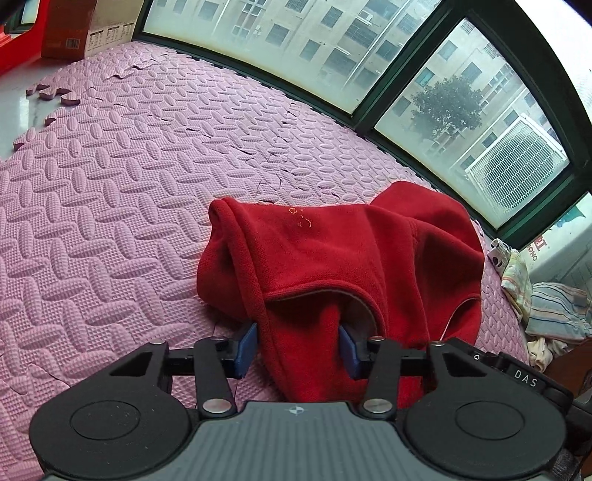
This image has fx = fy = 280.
- Point to a pink foam mat. Not visible? Then just say "absent".
= (110,184)
- Find the red fleece garment and give the pixel. Not visible? Then just say "absent".
= (333,255)
